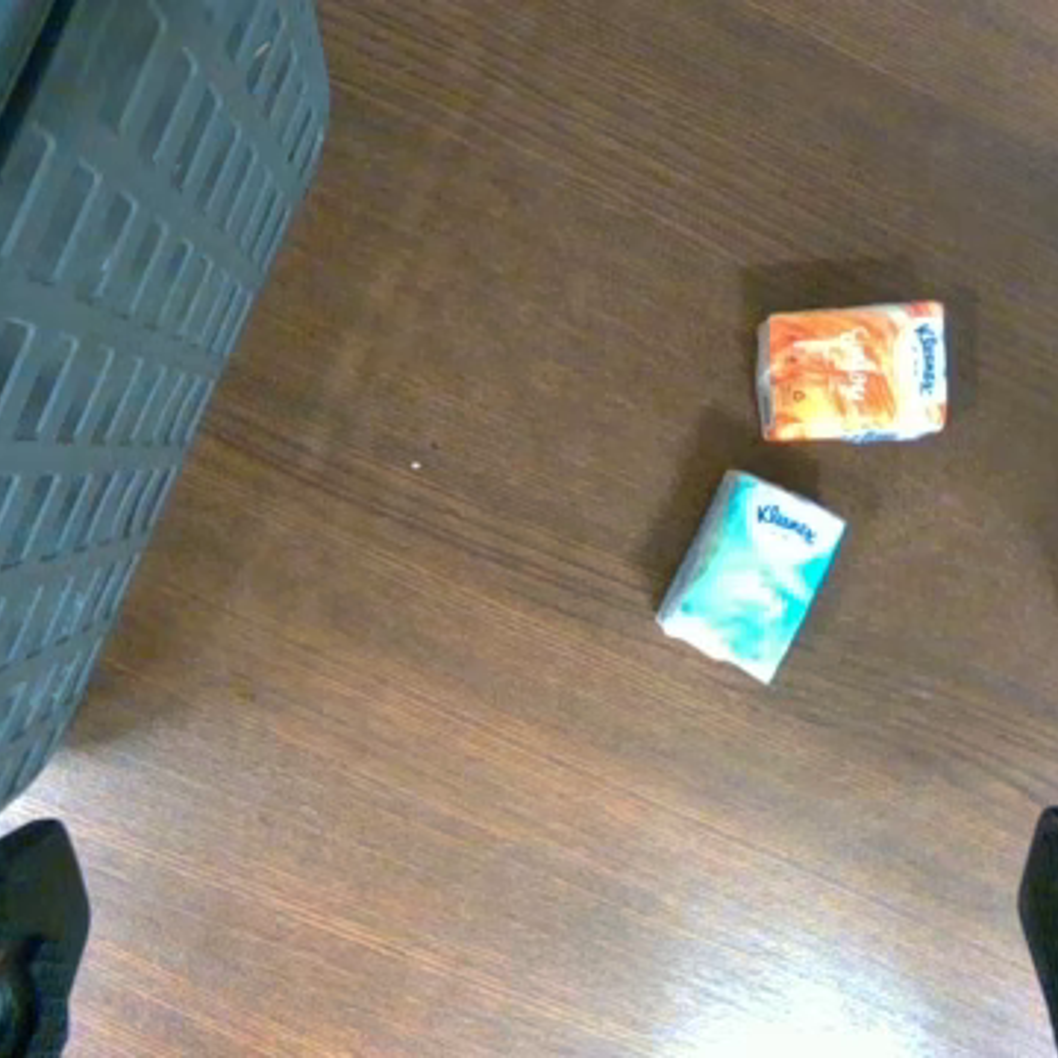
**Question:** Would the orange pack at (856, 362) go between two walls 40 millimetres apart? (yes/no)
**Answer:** no

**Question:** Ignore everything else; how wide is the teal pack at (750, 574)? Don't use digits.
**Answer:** fifty-three millimetres

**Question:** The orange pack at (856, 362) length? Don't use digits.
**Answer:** seventy-eight millimetres

